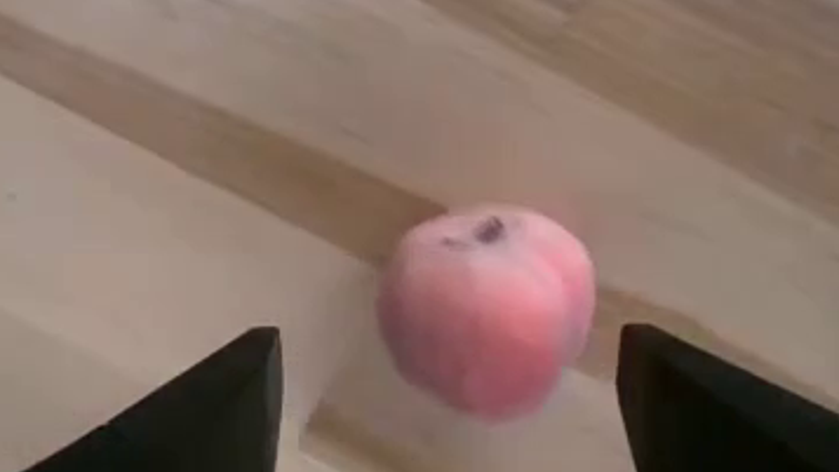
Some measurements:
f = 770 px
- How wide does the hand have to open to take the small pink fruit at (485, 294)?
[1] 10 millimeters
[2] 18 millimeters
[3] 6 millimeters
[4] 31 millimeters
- 4
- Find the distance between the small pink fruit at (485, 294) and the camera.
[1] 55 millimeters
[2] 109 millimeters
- 2
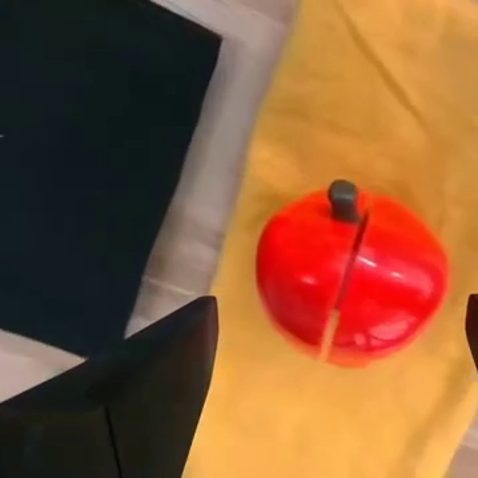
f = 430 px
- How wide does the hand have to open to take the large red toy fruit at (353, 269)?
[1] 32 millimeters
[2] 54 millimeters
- 2
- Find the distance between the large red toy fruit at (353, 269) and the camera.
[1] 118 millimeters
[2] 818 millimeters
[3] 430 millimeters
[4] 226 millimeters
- 1
